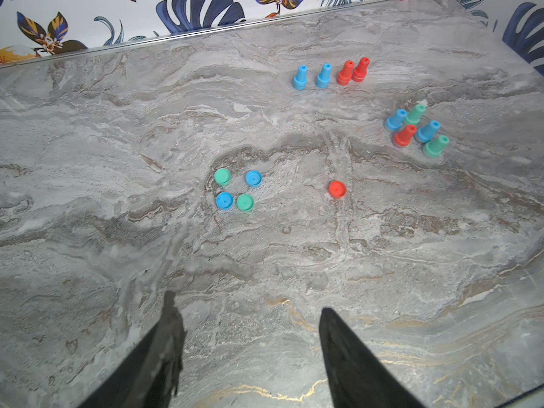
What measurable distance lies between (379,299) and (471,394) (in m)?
0.125

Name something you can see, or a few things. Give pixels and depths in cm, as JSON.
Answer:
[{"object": "lone red cap", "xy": [337, 189], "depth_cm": 37.3}]

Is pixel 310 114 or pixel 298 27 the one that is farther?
pixel 298 27

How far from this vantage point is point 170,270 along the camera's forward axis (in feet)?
1.000

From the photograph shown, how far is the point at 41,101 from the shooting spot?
1.271ft

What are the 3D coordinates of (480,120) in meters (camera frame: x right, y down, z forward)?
(0.388, -0.147, 0.460)

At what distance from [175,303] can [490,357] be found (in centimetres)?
39.1

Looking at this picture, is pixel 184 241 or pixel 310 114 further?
pixel 310 114

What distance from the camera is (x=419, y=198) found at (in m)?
0.385

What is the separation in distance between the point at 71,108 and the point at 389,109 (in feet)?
1.972

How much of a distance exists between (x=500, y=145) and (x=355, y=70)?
28.4 cm

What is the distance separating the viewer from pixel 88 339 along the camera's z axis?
266 mm

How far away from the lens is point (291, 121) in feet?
1.385

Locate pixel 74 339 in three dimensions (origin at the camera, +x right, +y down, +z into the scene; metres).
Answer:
(-0.239, 0.154, 0.264)

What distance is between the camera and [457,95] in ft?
1.577

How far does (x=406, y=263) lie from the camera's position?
1.130ft

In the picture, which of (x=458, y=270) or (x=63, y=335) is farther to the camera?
(x=458, y=270)

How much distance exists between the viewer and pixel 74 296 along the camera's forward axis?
0.280 m
